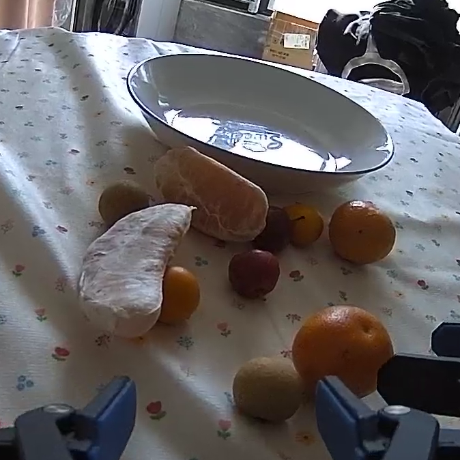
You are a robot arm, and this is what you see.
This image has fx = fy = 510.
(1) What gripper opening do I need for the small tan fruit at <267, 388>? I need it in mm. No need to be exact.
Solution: Around 29mm across.
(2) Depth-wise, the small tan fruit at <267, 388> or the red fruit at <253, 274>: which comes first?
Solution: Going with the small tan fruit.
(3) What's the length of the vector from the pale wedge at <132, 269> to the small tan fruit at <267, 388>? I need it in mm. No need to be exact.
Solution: They're about 74mm apart.
